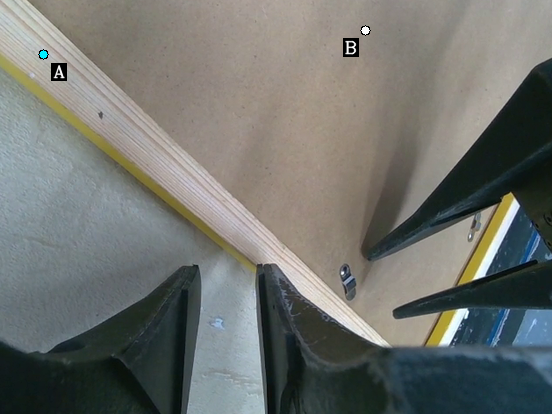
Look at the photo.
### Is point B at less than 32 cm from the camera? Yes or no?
Yes

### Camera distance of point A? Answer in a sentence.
Along the camera's viewing axis, point A is 9.8 cm out.

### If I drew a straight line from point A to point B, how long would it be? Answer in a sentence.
Between point A and point B, the distance is 14.1 cm.

